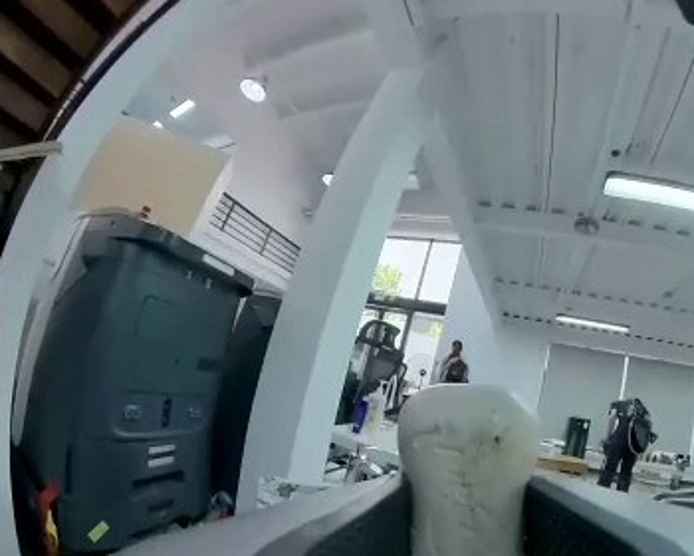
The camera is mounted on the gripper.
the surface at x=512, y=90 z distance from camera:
5.1 ft
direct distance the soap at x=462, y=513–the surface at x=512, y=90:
7.0 ft
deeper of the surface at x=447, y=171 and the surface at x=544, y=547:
the surface at x=447, y=171
